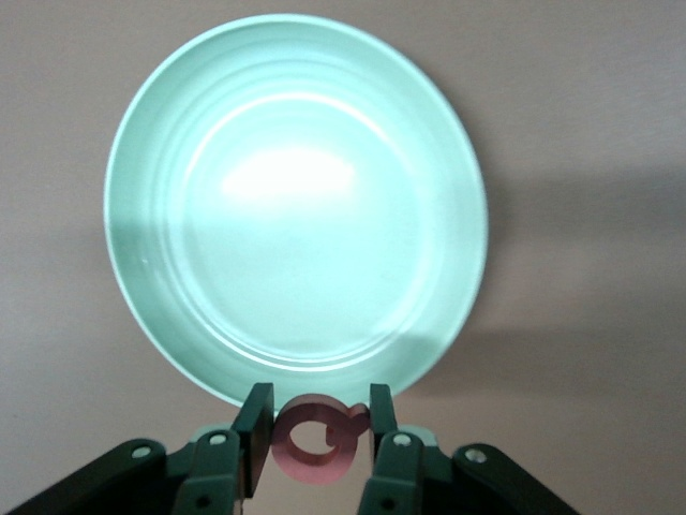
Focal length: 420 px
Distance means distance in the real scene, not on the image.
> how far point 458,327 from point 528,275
The distance from point 458,327 to point 528,275 is 48 millimeters.
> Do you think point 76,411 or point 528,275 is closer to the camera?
In the depth comparison of point 76,411 and point 528,275, the closer one is point 528,275.
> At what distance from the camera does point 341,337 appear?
The picture puts point 341,337 at a depth of 229 millimeters.
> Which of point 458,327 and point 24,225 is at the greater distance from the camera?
Looking at point 458,327 and point 24,225, the one further back is point 24,225.
